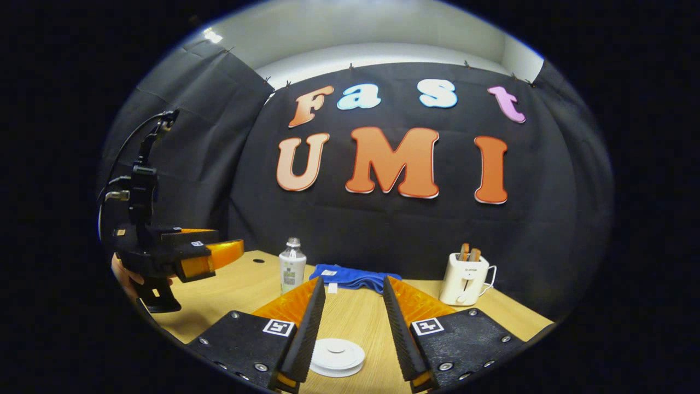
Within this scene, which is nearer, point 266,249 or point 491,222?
point 491,222

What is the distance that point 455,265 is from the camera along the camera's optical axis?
380mm

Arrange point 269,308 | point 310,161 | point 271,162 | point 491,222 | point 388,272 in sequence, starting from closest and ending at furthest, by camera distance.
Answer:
point 269,308 → point 491,222 → point 388,272 → point 310,161 → point 271,162

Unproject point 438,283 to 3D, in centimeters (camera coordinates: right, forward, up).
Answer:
(33.4, 54.1, -36.4)

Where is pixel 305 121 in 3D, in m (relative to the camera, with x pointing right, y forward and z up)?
(-0.259, 0.841, 0.497)

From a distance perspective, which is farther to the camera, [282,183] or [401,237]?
[282,183]

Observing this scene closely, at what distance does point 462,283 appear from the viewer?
33.9cm

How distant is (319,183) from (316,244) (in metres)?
0.297

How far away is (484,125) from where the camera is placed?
19.23 inches

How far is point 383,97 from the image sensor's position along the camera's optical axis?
0.699 meters

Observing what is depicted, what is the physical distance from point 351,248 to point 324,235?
4.97 inches

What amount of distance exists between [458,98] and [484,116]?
0.159 metres

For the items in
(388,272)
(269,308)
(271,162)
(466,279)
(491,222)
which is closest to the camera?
(269,308)

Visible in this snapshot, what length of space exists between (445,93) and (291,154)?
0.847 meters

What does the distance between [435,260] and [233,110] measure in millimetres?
1636

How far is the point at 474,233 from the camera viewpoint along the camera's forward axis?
0.497 meters

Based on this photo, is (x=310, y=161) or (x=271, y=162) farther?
(x=271, y=162)

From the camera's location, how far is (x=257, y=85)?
1084 mm

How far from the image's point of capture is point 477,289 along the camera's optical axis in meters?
0.311

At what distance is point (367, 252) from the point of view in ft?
2.108

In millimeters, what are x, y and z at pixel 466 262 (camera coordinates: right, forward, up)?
(319, 377, -194)

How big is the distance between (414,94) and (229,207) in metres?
1.323

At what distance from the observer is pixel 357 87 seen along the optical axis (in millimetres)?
769
